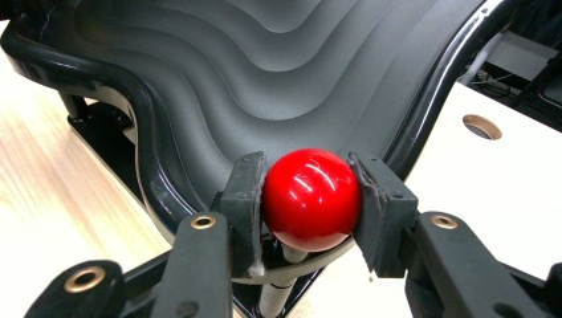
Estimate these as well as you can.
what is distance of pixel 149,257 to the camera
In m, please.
about 0.208 m
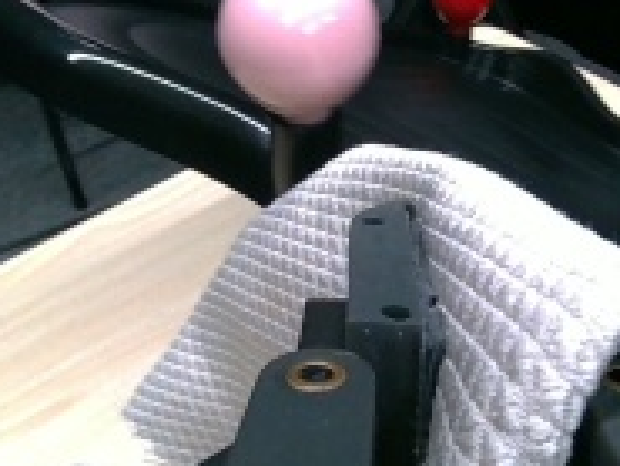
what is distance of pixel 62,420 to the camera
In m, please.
about 0.374 m
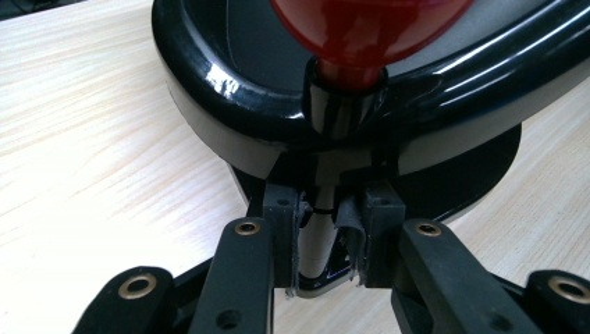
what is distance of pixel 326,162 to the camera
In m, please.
about 0.075 m
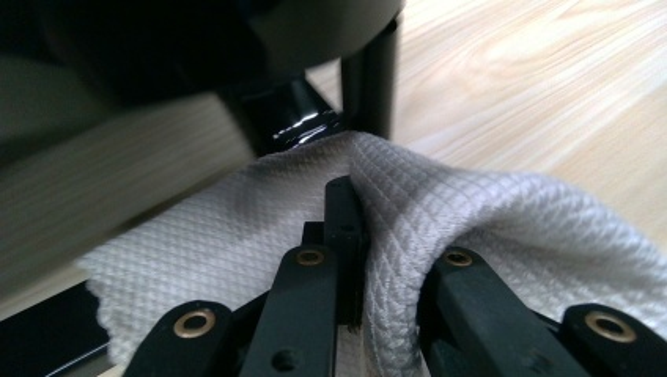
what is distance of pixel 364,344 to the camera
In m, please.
about 0.075 m
